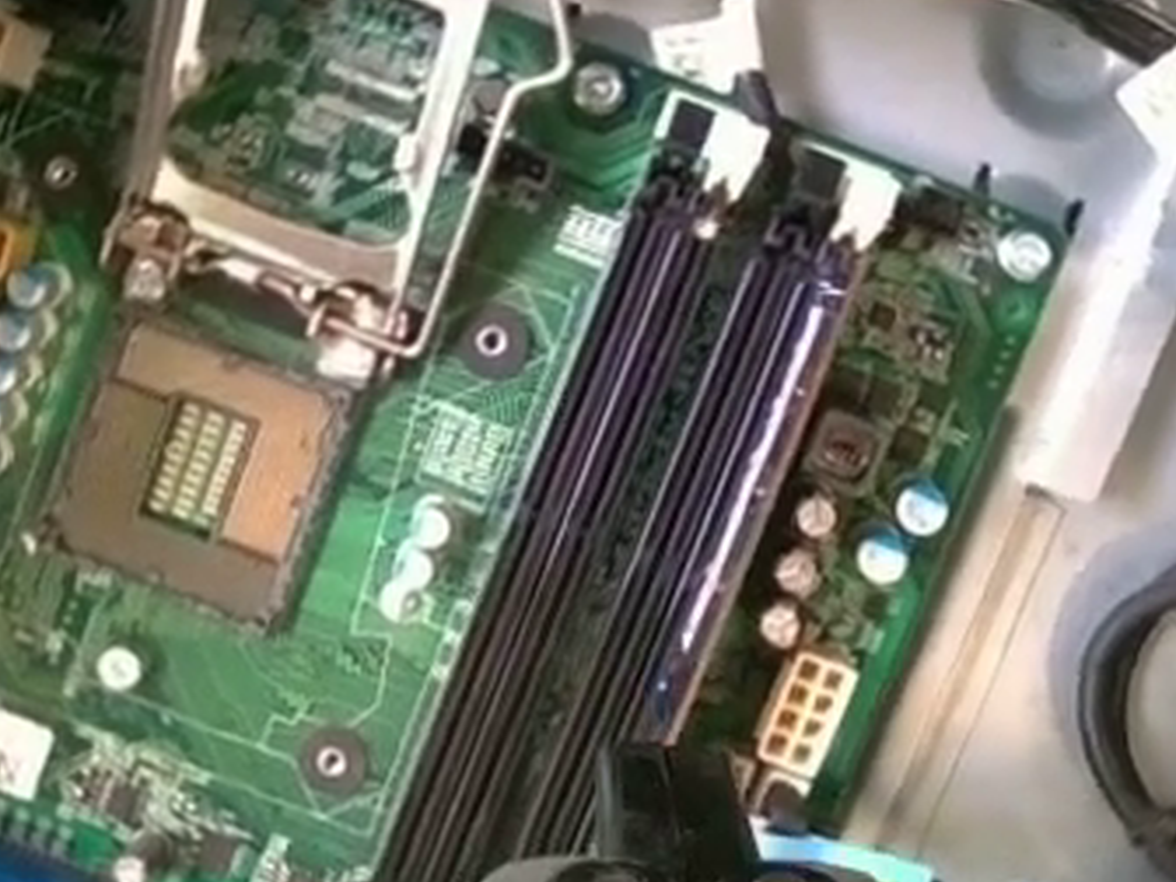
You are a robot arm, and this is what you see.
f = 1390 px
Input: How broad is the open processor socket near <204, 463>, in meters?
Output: about 0.041 m
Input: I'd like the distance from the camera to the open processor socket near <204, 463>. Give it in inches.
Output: about 8.9 in
